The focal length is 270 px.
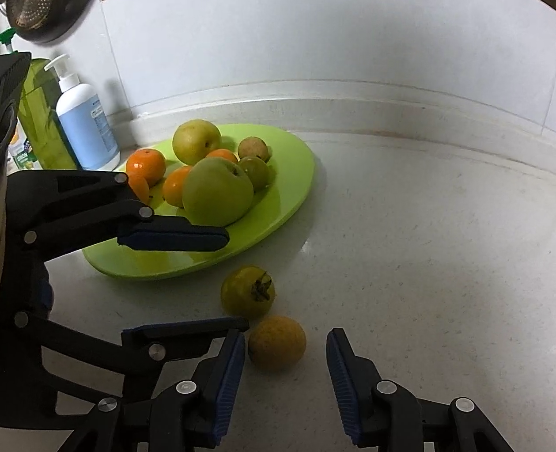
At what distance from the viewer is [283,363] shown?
0.372ft

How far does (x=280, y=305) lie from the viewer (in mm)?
152

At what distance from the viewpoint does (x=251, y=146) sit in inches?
9.44

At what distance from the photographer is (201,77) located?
0.303m

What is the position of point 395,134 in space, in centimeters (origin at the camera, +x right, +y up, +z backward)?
(13.9, 11.4, -29.5)

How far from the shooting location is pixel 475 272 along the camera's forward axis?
15.0 cm

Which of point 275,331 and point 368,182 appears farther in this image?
point 368,182

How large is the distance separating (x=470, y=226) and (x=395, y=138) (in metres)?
0.156

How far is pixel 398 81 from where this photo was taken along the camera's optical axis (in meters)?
0.264

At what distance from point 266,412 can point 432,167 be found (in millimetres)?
265

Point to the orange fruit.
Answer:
[276, 343]

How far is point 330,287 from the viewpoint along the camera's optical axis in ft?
0.516

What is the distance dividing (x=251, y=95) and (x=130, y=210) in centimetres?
24.8

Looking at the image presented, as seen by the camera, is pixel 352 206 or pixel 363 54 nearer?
pixel 352 206

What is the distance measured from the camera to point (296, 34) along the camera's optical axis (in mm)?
250

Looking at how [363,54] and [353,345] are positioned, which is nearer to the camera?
[353,345]

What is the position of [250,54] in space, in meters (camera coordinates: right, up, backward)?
(-0.033, 0.204, -0.275)

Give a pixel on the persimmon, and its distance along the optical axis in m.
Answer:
(247, 291), 0.133 m

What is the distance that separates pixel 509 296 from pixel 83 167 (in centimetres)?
48.1

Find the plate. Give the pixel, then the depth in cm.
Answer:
(290, 179), 21.5 cm
